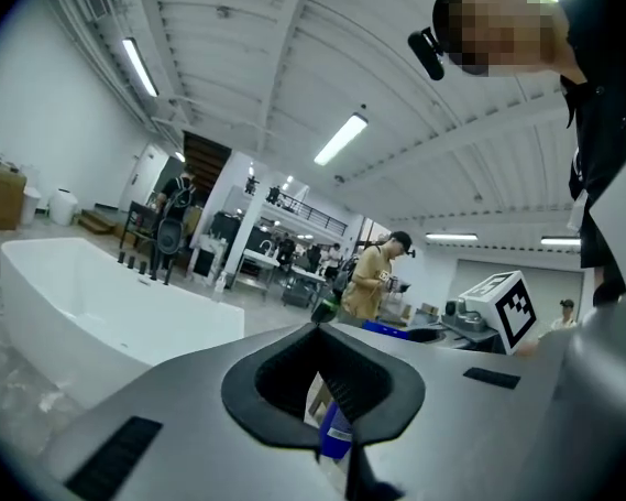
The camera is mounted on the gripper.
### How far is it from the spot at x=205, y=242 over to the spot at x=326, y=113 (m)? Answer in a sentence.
They're about 2.59 m apart.

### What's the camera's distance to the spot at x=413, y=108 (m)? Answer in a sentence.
It's roughly 1.22 m from the lens.

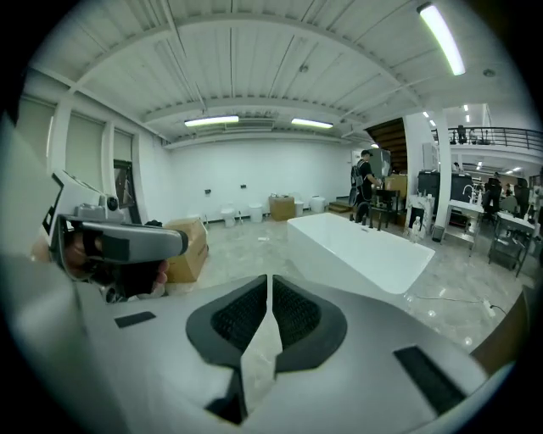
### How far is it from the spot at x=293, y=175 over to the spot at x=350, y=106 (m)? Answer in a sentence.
They're about 2.58 m apart.

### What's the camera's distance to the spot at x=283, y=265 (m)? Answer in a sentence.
It's roughly 1.68 m from the lens.

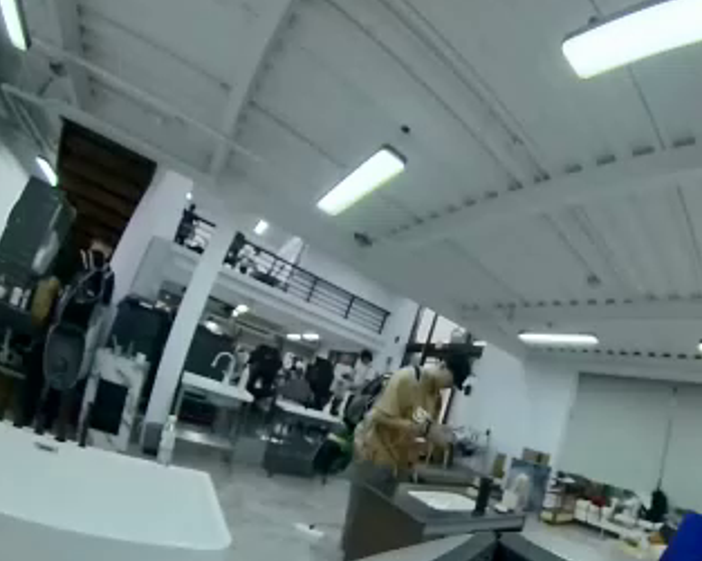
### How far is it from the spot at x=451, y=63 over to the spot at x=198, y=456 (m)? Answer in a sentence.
They're about 3.91 m apart.

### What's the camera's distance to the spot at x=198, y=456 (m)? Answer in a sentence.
It's roughly 3.34 m from the lens.

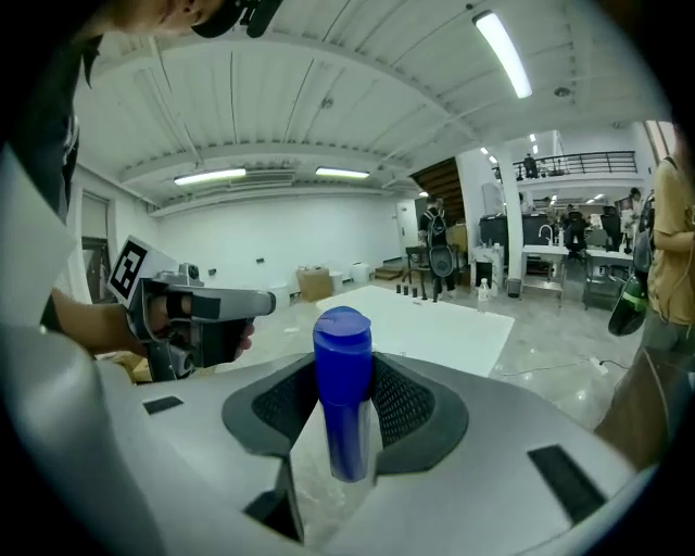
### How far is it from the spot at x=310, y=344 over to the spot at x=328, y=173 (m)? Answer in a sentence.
They're about 2.91 m apart.

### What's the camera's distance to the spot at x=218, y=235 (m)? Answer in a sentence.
It's roughly 3.01 m from the lens.

